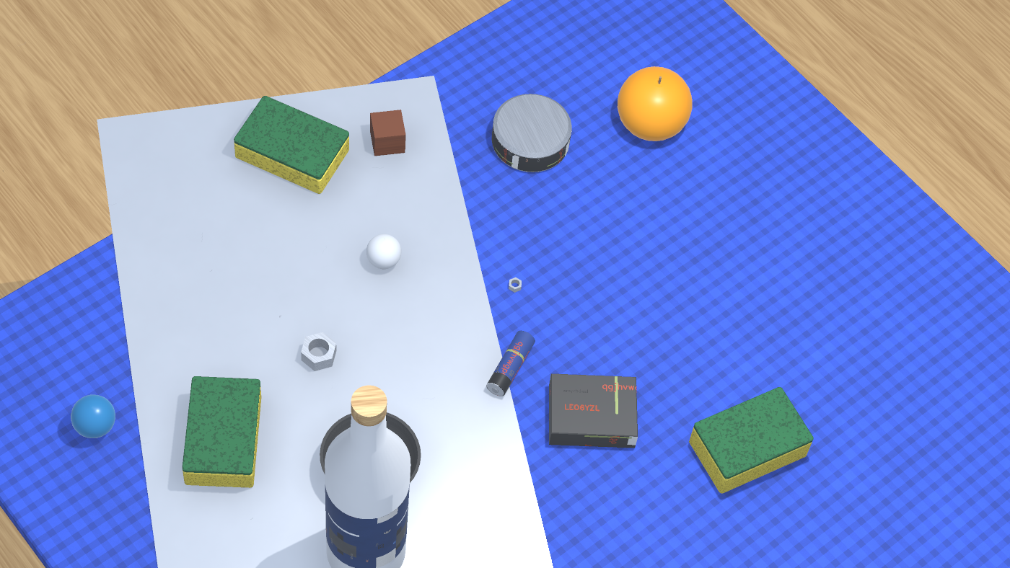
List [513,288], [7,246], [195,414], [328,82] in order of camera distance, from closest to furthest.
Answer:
[195,414] < [513,288] < [7,246] < [328,82]

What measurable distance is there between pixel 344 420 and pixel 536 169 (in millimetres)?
376

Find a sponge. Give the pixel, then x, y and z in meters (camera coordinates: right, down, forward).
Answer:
(291, 144), at (-0.226, -0.148, 2.176)

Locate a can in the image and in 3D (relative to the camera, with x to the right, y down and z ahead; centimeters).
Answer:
(531, 132), at (2.8, -16.2, 220.4)

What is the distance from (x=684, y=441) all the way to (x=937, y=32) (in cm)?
130.7

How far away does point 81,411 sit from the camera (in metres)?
1.99

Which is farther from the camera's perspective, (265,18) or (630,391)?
(265,18)

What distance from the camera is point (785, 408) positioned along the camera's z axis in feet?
6.70

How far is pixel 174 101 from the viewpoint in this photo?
2.98 metres

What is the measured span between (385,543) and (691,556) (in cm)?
31.3

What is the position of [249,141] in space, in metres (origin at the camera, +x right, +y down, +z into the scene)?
(-0.270, -0.151, 2.174)

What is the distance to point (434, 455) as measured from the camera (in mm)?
2032

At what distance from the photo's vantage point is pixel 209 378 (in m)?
2.02

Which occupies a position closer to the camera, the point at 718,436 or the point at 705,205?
the point at 718,436

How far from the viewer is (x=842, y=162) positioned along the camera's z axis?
7.396 feet

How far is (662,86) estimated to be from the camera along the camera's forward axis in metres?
2.20

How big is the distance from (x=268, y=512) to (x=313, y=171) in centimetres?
38.2

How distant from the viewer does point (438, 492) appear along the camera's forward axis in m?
2.01

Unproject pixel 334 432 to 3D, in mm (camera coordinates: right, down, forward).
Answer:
(-167, 146, 2011)
